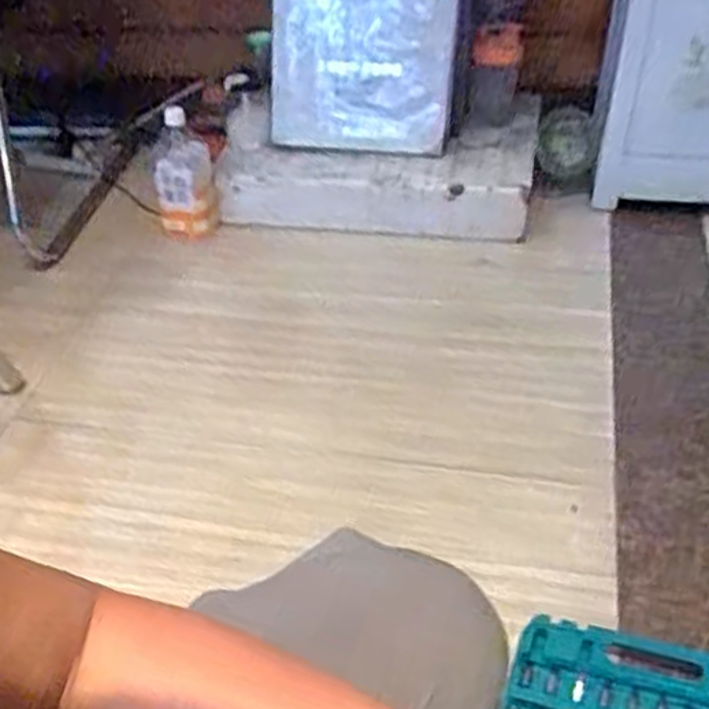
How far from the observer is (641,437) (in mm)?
1201

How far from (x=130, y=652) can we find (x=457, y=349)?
3.470ft

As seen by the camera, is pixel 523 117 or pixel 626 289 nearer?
pixel 626 289

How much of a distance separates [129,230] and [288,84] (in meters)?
0.382

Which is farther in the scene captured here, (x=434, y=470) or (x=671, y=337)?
(x=671, y=337)

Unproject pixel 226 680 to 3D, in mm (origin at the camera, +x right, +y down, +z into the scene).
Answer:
(-48, 122, 321)

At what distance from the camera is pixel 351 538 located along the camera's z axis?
47.7 cm

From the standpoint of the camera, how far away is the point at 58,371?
1.321 m

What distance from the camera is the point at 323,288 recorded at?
4.893 feet

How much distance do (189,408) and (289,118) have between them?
2.029 ft

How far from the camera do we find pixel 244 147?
1.664m

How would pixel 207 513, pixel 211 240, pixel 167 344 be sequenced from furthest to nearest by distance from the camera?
pixel 211 240 > pixel 167 344 > pixel 207 513

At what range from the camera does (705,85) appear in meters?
1.594

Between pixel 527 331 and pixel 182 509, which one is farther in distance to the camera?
pixel 527 331

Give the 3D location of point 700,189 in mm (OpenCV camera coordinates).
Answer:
(594, -275, 1682)

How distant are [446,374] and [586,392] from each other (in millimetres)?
192

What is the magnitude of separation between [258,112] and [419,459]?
783 millimetres

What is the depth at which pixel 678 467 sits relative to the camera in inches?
45.34

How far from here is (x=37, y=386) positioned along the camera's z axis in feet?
4.195

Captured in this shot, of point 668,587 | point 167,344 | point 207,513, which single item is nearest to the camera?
point 668,587

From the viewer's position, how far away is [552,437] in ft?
3.935

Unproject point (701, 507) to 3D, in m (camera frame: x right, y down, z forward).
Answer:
(0.409, 0.184, 1.092)

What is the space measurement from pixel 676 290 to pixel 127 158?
0.997 metres
